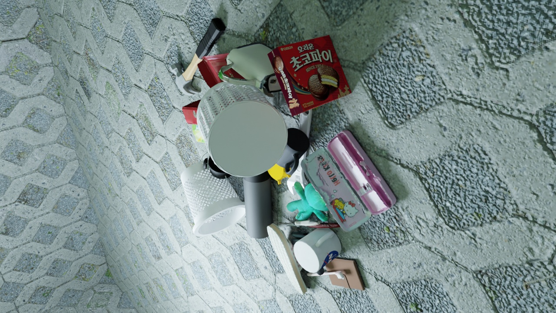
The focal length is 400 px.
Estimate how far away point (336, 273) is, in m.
1.119
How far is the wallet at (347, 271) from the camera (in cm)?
107.9
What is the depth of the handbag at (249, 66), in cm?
94.8
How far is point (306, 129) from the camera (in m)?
1.024
